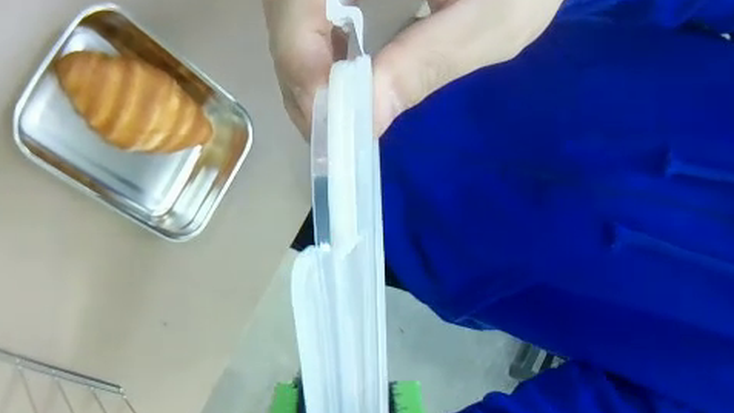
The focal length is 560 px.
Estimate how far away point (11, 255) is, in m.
0.41
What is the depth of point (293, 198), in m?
0.59
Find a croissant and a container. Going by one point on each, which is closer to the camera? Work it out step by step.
Croissant: at (128, 100), depth: about 40.1 cm
Container: at (168, 193), depth: about 49.1 cm
Comparison: 40.1 < 49.1
Closer: croissant
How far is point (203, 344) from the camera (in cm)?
56.0
